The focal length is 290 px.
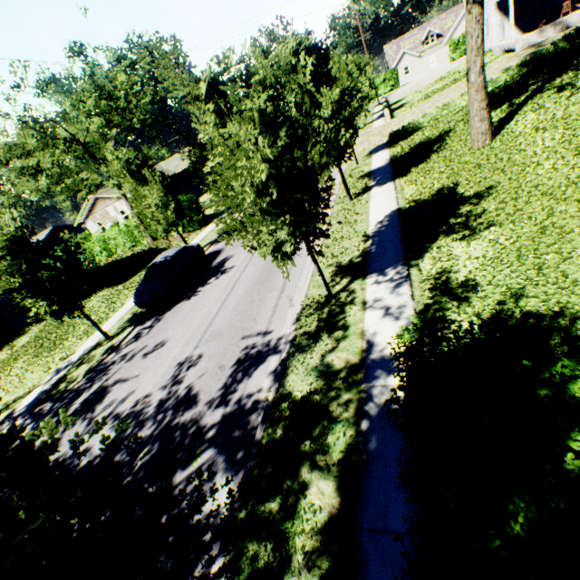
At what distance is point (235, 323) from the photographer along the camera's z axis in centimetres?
992

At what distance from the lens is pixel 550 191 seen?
300 inches

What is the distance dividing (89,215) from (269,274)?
133ft

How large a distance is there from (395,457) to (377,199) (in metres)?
11.3

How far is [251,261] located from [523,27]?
121ft

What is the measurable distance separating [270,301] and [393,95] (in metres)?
47.1

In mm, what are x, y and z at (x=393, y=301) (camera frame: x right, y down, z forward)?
(2586, 282, 7227)

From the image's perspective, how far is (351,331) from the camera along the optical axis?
23.0ft

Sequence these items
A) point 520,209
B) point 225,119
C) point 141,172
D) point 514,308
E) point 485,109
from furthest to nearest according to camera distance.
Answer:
point 141,172, point 485,109, point 520,209, point 225,119, point 514,308

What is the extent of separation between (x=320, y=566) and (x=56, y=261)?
14203 mm

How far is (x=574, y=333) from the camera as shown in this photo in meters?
4.58

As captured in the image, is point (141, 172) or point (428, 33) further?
point (428, 33)

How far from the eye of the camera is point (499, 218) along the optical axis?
25.8ft

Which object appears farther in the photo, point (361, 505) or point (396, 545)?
point (361, 505)

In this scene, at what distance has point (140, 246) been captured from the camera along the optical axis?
2814cm

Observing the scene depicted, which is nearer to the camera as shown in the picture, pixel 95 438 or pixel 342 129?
pixel 95 438

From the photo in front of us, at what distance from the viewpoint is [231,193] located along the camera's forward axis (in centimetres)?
641

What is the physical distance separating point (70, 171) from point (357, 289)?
2321 centimetres

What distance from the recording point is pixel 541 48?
20984 mm

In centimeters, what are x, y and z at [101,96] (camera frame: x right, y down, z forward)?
(-1165, -1199, 1797)

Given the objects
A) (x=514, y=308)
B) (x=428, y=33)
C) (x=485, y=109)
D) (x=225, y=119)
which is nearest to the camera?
(x=514, y=308)

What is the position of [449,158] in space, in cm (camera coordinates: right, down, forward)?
(706, -585, 1288)

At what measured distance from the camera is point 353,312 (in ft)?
24.7
